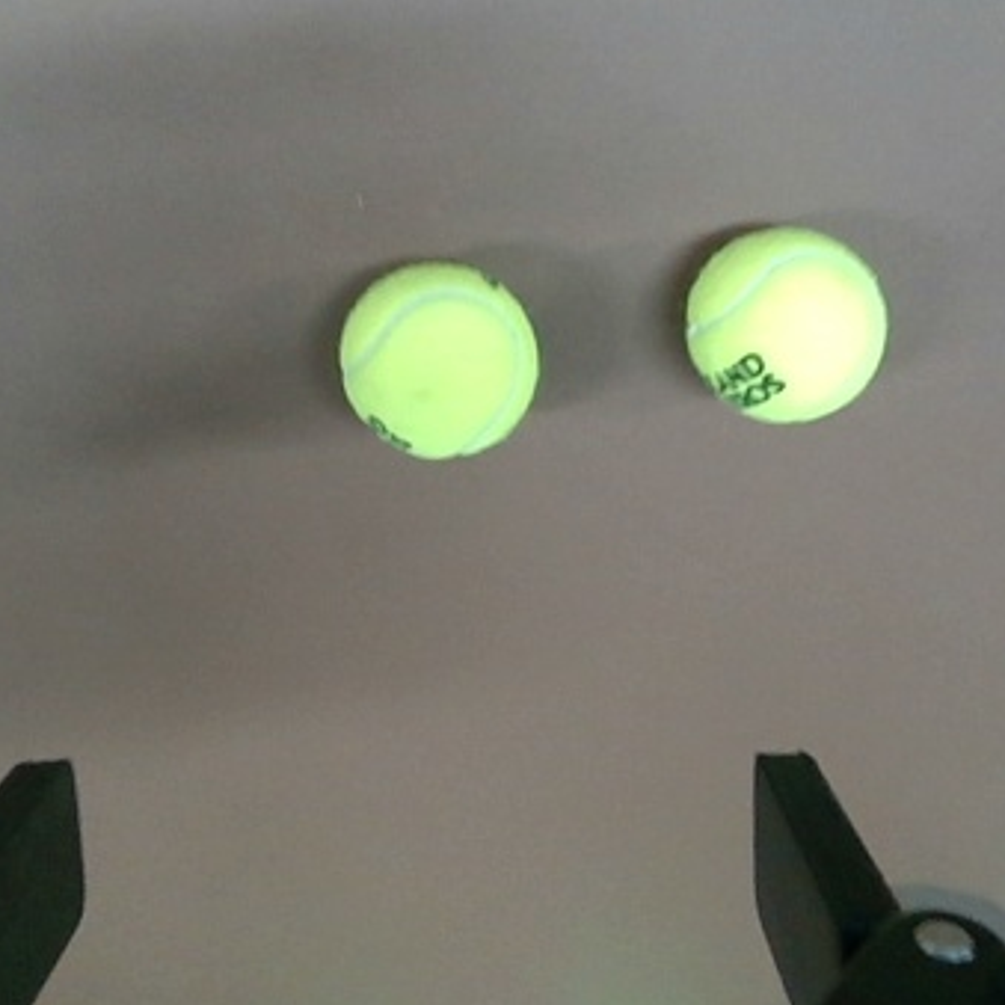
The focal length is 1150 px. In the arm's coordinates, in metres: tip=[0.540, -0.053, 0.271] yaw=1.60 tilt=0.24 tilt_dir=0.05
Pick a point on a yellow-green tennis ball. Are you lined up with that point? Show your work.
Yellow-green tennis ball: pixel (437, 339)
Going straight down, the gripper lands at: (448, 297)
Offset right in the picture ~ -0.004 m
Offset up in the picture ~ -0.011 m
Picture right, in the arm's axes = (cos(yaw), sin(yaw)) = (cos(1.60), sin(1.60)) = (-0.029, 1.000)
Picture up, in the arm's axes = (-sin(yaw), cos(yaw)) = (-1.000, -0.029)
Move = offset right * picture right + offset up * picture up = -0.004 * (-0.029, 1.000) + (-0.011) * (-1.000, -0.029) = (0.011, -0.004) m
Target = tip + move = (0.540, -0.053) + (0.011, -0.004) = (0.551, -0.057) m
Distance to move = sqrt(0.011**2 + (-0.004)**2) = 0.012 m
Lined up (within 0.02 m)? 0.012 < 0.02, so yes
